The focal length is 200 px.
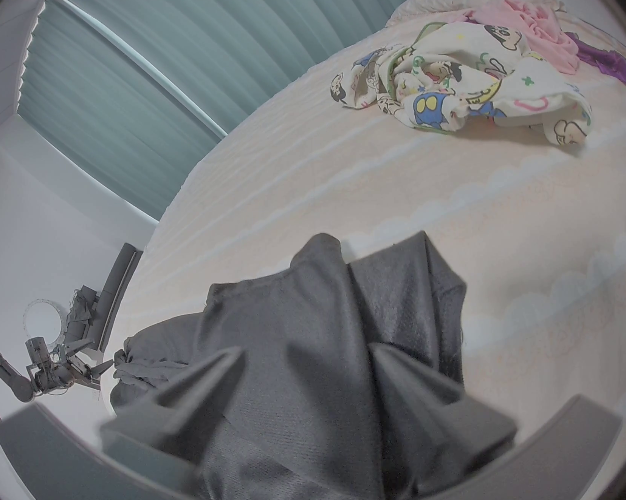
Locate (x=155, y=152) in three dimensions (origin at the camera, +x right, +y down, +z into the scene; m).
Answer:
(-1.431, -0.903, 1.345)

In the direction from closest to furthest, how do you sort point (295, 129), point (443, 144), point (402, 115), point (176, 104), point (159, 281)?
point (443, 144)
point (402, 115)
point (295, 129)
point (159, 281)
point (176, 104)

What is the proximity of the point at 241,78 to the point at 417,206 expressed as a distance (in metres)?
1.516

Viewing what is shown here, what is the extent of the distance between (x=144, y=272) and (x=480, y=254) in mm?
860

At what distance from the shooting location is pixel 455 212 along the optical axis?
0.106 metres

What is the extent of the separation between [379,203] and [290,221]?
0.293ft

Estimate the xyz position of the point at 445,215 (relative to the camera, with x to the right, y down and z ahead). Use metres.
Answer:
(0.083, -0.022, 0.109)

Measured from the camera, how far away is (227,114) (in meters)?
1.191

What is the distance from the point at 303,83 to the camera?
0.598 m

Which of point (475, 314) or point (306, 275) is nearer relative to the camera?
point (475, 314)

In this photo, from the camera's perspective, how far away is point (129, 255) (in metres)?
1.594

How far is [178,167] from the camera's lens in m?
1.518

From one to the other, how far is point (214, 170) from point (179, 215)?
205mm

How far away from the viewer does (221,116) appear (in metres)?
1.199

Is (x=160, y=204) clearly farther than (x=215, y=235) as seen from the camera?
Yes

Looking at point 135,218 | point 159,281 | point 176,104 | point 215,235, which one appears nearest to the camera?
point 215,235

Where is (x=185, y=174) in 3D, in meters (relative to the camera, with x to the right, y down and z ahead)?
(-1.222, -0.730, 1.590)

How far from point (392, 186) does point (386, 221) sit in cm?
3.3

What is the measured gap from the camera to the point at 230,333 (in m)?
0.158

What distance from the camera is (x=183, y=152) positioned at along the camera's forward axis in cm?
140.6

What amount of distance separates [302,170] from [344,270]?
154mm

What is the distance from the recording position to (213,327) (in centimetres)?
16.9
